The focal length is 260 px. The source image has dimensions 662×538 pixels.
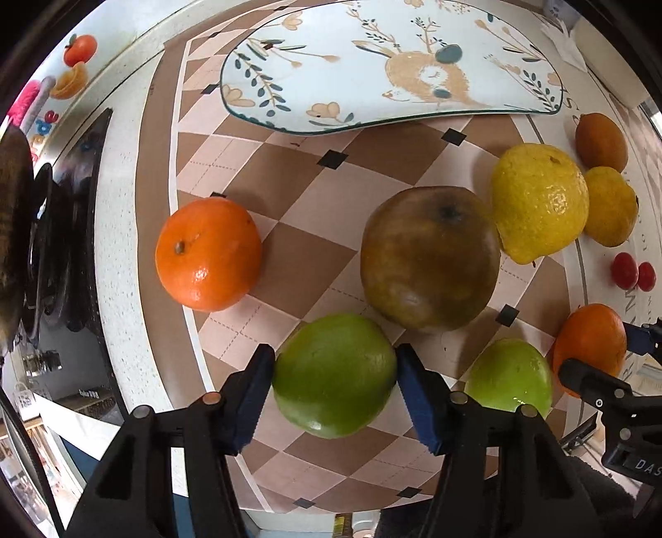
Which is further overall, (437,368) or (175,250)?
(437,368)

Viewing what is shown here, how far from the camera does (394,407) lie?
138mm

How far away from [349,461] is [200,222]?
0.562ft

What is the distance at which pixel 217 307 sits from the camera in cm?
12.0

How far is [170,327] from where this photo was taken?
0.158 m

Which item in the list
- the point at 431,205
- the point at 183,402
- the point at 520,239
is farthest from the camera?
the point at 183,402

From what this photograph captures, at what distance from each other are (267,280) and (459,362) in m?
0.126

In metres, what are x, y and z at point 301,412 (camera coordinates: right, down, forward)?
(-0.013, 0.054, 0.095)

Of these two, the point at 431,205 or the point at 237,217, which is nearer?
the point at 431,205

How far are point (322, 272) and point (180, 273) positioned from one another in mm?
77

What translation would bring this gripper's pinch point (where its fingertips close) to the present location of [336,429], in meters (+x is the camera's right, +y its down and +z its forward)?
(0.001, 0.028, -0.036)

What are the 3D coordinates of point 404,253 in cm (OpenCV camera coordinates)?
(2.4, -0.9, 8.3)

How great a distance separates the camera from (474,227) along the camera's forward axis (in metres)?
0.076

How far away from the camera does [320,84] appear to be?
13.7 cm

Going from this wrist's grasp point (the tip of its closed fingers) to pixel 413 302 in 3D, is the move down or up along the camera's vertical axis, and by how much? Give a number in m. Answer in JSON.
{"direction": "up", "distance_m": 0.027}

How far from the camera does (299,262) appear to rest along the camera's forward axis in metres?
0.145

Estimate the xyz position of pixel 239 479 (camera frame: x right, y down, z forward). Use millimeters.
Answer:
(-77, 163, 152)

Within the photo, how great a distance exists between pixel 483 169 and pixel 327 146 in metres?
0.102

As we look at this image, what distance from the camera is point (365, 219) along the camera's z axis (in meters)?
0.141

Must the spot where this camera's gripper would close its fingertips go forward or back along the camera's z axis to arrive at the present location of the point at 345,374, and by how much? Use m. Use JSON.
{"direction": "back", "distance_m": 0.038}

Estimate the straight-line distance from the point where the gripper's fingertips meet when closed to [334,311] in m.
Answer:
0.022

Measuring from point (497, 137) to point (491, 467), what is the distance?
0.802 feet

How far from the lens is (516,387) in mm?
89

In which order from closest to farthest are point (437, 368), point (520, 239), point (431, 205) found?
point (431, 205)
point (520, 239)
point (437, 368)

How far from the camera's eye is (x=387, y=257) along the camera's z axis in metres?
0.087

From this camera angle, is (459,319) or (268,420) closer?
(459,319)

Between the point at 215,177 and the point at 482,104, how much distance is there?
0.620 ft
